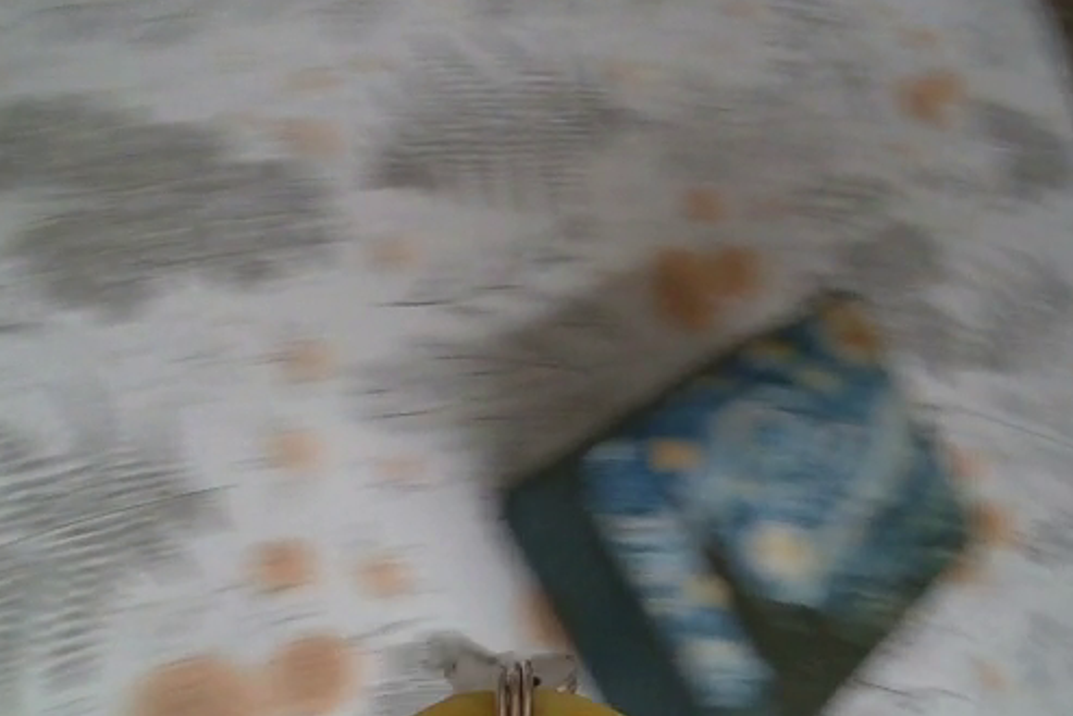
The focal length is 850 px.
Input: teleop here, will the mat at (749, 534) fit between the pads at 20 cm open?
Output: Yes
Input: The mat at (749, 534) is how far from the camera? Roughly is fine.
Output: About 0.30 m from the camera.
